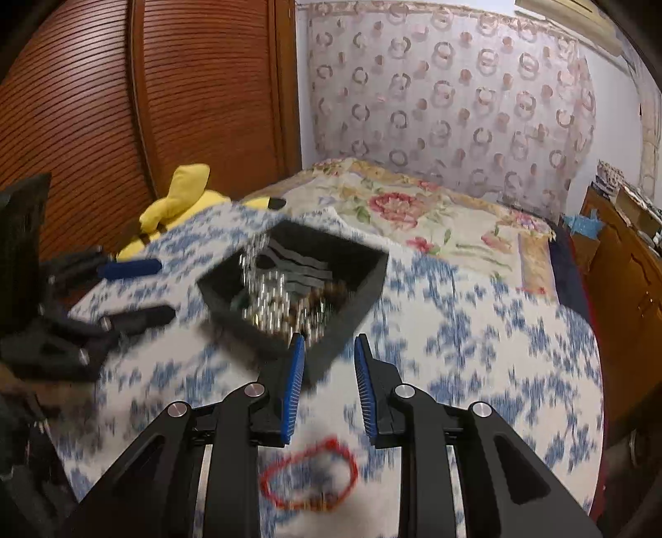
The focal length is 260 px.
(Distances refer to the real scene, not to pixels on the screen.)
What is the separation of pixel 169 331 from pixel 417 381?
0.249 m

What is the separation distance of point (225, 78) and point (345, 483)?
1.212 meters

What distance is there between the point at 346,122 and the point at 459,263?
167.7 centimetres

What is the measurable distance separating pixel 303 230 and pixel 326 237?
0.095ft

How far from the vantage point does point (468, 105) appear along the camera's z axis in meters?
1.355

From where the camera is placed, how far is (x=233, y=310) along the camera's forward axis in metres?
0.179

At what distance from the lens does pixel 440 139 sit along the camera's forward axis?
1.616 metres

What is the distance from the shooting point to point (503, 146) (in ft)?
4.531

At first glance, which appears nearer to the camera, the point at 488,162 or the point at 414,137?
the point at 488,162

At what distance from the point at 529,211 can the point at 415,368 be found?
2042 mm

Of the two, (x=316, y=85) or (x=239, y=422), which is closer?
(x=239, y=422)

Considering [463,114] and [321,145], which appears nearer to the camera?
[463,114]

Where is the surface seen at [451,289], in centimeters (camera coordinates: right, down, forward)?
(13.7, 2.3, 26.9)

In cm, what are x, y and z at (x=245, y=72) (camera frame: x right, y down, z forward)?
(-37.4, -87.3, 83.6)

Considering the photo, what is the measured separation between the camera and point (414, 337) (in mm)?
223

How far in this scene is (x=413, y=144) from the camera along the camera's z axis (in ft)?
5.730

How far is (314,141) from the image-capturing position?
6.979 feet

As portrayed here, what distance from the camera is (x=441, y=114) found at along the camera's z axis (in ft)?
4.915

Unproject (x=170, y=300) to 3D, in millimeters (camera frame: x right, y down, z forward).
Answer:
(-193, 37, 263)

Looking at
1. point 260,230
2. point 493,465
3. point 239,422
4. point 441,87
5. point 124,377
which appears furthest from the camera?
point 441,87

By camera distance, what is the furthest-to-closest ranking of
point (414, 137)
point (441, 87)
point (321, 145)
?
point (321, 145) > point (414, 137) > point (441, 87)

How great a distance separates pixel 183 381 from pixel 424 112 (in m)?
2.038

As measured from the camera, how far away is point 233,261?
237 millimetres
